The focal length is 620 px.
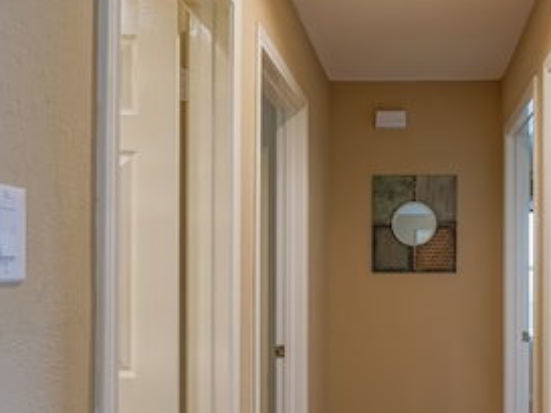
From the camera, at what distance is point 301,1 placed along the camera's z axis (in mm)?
2832

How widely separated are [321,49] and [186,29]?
5.22 ft

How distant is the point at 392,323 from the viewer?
374 centimetres

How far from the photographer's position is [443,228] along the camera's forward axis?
12.2ft

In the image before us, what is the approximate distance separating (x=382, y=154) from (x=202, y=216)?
219cm

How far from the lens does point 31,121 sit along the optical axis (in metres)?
0.97

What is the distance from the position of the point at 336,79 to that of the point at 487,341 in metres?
1.87

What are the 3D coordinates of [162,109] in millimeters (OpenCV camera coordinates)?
(-285, -254, 1829)

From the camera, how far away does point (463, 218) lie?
145 inches

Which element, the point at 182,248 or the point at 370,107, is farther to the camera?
the point at 370,107

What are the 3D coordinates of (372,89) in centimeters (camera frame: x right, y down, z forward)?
(62, -72, 390)

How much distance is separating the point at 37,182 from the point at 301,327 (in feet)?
7.27

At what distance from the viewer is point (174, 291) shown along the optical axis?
179 cm

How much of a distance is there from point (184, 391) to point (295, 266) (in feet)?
4.34

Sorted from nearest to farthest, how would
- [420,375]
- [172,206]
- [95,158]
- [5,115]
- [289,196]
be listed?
1. [5,115]
2. [95,158]
3. [172,206]
4. [289,196]
5. [420,375]

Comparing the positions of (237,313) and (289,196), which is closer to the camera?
(237,313)

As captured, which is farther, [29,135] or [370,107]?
[370,107]

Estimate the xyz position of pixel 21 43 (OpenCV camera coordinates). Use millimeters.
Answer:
(-324, -212, 954)

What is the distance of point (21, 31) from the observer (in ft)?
3.14

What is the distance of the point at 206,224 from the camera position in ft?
6.08

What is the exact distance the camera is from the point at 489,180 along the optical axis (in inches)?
145

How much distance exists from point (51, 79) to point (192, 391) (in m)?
1.05

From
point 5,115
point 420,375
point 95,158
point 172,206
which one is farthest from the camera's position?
point 420,375
